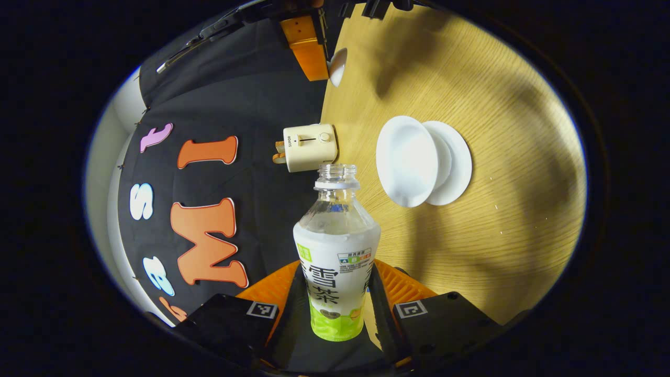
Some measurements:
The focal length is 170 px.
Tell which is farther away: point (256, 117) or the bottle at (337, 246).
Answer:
point (256, 117)
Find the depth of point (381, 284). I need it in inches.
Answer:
3.6
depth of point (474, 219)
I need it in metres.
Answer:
0.109
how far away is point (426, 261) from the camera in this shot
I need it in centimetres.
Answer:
17.4
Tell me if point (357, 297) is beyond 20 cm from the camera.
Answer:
no
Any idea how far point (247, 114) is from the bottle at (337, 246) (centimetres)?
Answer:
63.8
